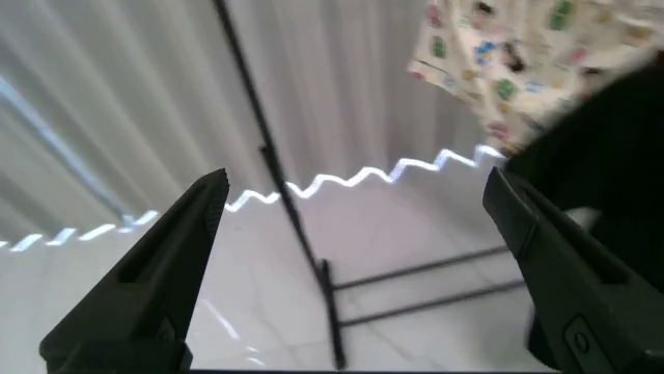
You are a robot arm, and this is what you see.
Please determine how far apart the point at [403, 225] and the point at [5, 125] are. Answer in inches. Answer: About 59.0 inches apart.
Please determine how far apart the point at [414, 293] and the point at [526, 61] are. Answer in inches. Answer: About 32.4 inches apart.
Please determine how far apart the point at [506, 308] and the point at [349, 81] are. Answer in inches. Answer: About 37.8 inches apart.
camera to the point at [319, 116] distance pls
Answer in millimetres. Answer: Roughly 1343 millimetres from the viewpoint.
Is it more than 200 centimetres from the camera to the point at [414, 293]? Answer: no
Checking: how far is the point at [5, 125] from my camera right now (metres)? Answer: I'd say 1.145 metres.
